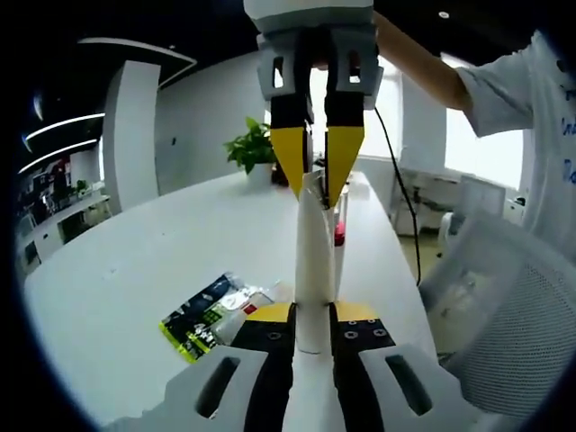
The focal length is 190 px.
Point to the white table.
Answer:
[135,270]

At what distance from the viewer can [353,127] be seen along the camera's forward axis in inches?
3.59

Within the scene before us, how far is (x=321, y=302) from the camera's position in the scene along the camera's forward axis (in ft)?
0.363

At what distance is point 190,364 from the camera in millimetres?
136

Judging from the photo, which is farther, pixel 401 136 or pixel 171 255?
pixel 401 136

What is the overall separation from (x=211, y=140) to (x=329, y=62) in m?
2.751

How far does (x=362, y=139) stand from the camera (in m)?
0.092

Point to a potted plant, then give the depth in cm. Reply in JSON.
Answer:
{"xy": [252, 148], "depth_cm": 89.2}

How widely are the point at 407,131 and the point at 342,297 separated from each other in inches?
91.58

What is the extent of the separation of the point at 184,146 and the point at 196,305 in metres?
2.942

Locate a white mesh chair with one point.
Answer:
(504,297)

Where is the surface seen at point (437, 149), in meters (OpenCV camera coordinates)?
(1.646, -0.902, 1.860)

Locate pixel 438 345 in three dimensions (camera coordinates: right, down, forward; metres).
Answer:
(0.182, 0.171, 0.174)

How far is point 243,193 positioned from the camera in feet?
2.754

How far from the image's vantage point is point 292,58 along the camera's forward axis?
0.088 m

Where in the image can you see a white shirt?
(540, 135)

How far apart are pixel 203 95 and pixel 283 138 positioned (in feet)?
9.907

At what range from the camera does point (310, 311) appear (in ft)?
0.363

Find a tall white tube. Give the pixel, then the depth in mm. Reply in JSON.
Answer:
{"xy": [314, 261], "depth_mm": 110}

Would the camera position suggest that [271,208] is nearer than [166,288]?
No

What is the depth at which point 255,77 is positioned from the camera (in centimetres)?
192.2

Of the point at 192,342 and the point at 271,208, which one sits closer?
the point at 192,342
